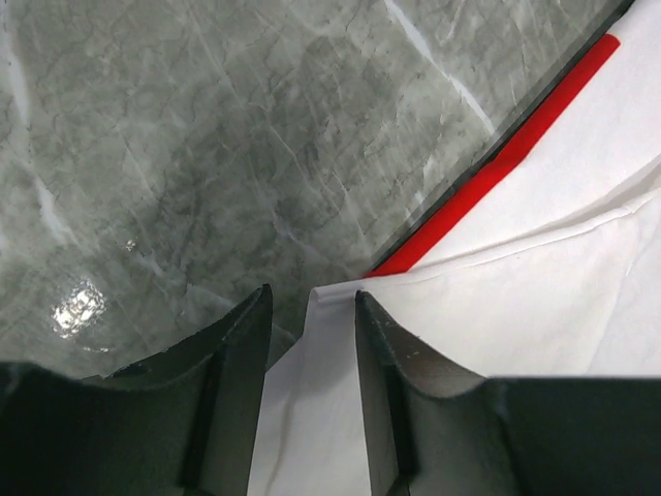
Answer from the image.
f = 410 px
straight-line distance pixel <570, 404> to pixel <289, 32> (cm) ... 14.6
pixel <242, 272> distance from lens (cm) ... 15.0
pixel <309, 154> camera range (cm) ... 15.1
d(pixel <155, 25>, pixel <309, 154>) (cm) ... 6.5
spatial distance pixel <244, 198> to pixel <76, 141> (cm) ... 5.6
pixel <289, 32> z distance from camera (cm) ... 14.3
